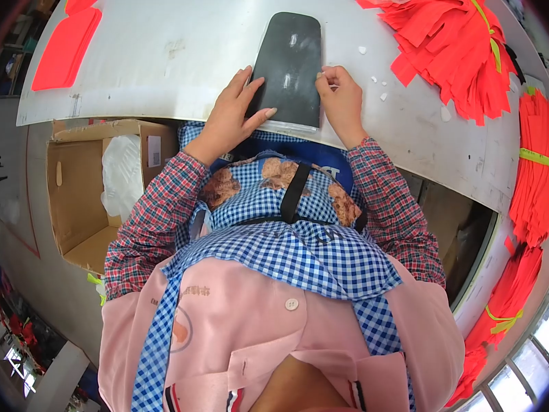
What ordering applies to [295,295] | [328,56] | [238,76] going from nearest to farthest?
1. [295,295]
2. [238,76]
3. [328,56]

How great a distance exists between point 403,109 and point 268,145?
35.3 cm

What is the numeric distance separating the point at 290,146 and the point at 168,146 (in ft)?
0.963

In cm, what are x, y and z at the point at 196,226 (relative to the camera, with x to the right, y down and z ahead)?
(-14.3, 3.8, 37.1)

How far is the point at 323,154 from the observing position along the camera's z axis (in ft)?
1.525

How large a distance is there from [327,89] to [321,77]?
3.1cm

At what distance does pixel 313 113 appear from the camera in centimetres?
35.1

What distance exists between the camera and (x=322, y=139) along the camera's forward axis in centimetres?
40.7

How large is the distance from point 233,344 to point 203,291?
5.1 centimetres

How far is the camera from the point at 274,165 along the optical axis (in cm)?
42.1

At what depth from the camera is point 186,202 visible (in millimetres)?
326

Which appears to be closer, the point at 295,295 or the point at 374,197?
the point at 295,295

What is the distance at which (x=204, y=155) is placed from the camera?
0.307 m

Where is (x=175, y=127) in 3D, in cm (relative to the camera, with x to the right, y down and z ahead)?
(-23.3, -18.7, 43.4)

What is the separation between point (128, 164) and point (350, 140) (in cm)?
64.9

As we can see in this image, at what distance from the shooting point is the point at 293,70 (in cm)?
33.1

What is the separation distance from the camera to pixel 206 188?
40.0cm

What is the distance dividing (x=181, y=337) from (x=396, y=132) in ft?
1.699

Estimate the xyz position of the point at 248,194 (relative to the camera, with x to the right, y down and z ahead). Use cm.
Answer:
(-4.3, -1.9, 34.7)

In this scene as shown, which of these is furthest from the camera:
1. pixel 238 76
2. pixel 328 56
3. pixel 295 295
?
pixel 328 56

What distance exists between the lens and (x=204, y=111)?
381 mm

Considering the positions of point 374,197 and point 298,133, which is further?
point 298,133
